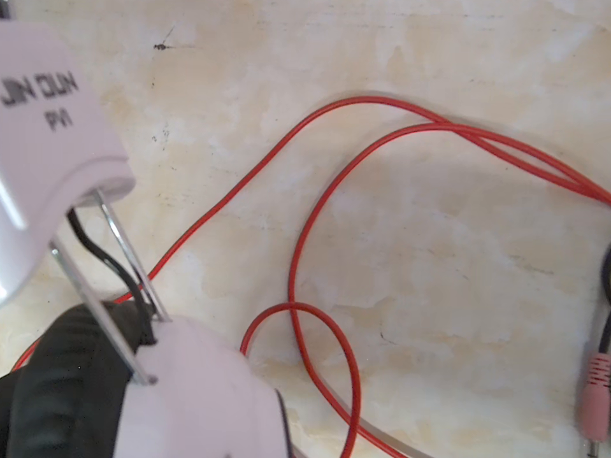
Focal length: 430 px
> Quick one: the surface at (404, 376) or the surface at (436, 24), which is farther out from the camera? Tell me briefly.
The farther one is the surface at (436, 24).
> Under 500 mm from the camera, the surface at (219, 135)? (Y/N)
Y
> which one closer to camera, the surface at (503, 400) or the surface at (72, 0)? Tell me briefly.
The surface at (503, 400) is nearer the lens.
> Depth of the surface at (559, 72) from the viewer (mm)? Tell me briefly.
Depth: 263 mm.
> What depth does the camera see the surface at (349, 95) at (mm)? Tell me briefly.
Maybe 260 mm.
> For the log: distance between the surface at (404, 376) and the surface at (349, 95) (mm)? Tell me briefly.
I get 143 mm.
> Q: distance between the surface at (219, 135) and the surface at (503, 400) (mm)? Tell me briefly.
It comes to 189 mm.
